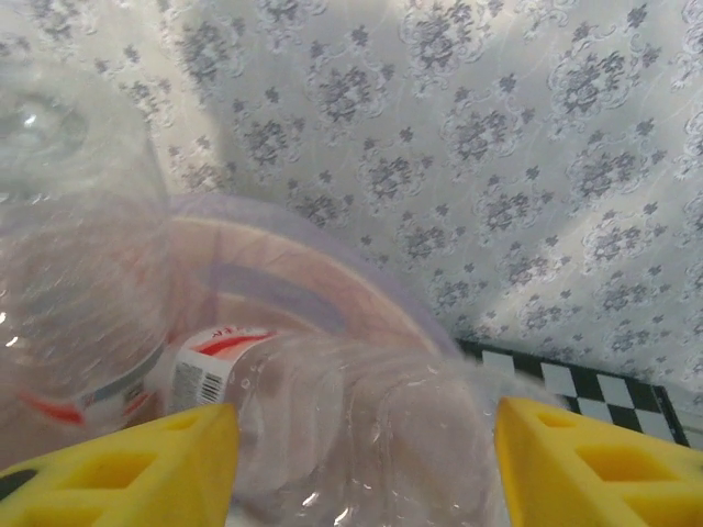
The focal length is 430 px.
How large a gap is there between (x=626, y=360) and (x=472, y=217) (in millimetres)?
320

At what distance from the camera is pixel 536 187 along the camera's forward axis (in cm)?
38.5

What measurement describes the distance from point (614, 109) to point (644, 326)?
296 millimetres

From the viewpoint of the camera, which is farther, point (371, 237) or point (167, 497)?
point (371, 237)

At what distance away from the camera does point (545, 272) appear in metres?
0.460

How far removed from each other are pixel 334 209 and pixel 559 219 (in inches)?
8.54

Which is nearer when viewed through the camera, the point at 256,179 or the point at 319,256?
the point at 319,256

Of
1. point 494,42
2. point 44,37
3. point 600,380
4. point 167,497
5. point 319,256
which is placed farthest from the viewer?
point 600,380

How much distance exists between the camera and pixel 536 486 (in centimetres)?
7.2

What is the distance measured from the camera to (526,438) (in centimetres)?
7.6

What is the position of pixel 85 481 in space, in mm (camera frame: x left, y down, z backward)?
(42, 34, -66)

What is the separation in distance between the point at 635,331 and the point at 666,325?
3.2 centimetres

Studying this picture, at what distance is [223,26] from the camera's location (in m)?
0.320

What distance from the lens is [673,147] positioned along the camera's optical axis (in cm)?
34.3

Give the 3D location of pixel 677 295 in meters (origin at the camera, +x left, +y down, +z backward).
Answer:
(-0.345, 0.034, -0.459)

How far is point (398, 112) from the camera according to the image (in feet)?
1.154

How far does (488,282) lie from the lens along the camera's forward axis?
48.2cm
